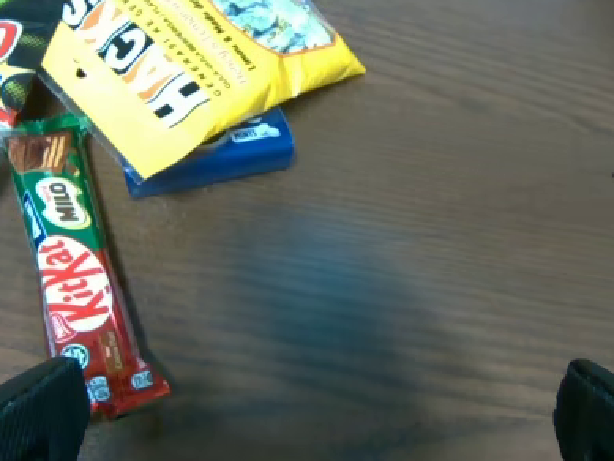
### Estimate how far the yellow packet sits to the left or right of the gripper tips.
A. 5.4 cm to the right B. 5.4 cm to the left
B

### How far to the side of the end effector does the KitKat bar @ (87, 329) lie?
A. 7.9 cm to the right B. 7.9 cm to the left
B

### In the approach direction, what's the distance between the fingertips and the KitKat bar @ (87, 329)?
A. 6.9 cm B. 14.2 cm
A

### Along the approach direction, how far is the yellow packet past the fingertips?
A. 28.2 cm B. 51.6 cm C. 15.5 cm D. 94.2 cm
C

